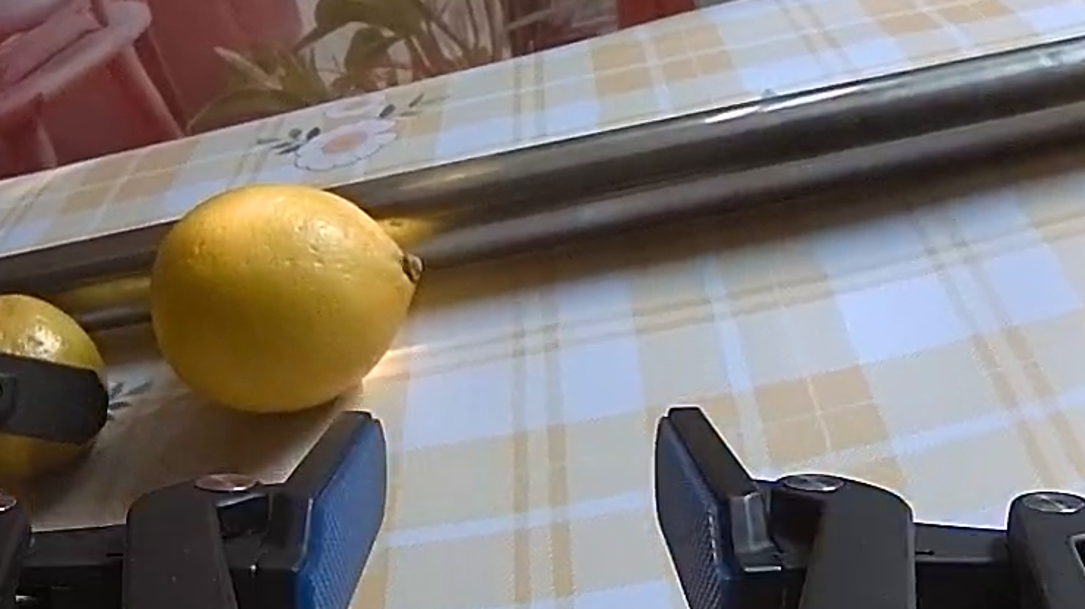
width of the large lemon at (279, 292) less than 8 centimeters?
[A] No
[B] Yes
[B]
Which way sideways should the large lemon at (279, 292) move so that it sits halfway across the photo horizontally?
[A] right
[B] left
[A]
